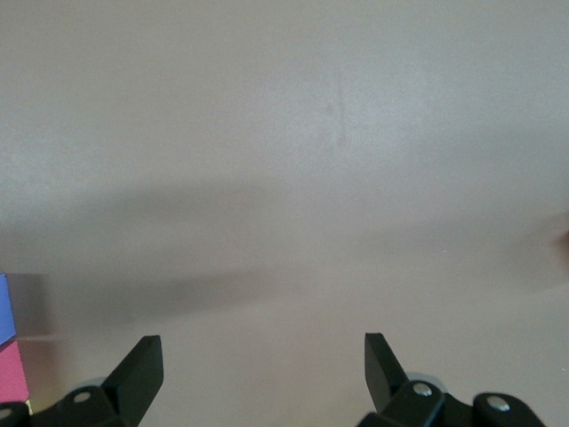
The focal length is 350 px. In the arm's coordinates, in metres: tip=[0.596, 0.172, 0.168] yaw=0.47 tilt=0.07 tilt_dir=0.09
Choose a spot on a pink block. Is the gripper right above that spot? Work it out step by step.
Pink block: pixel (19, 389)
Going straight down, the gripper lands at: (261, 252)
Gap right in the image ≈ -0.232 m
Gap up in the image ≈ -0.126 m
Image right, in the arm's axes = (cos(yaw), sin(yaw)) = (cos(0.47), sin(0.47)) = (0.892, 0.453)
Image up, in the arm's axes = (-sin(yaw), cos(yaw)) = (-0.453, 0.892)
Move = gap right × image right + gap up × image up = -0.232 × (0.892, 0.453) + (-0.126) × (-0.453, 0.892) = (-0.150, -0.217) m
Target = tip + move = (0.596, 0.172) + (-0.150, -0.217) = (0.446, -0.045) m
Distance to move = √((-0.150)² + (-0.217)²) = 0.264 m
Lined up (within 0.02 m)? 0.264 ≥ 0.02, so no
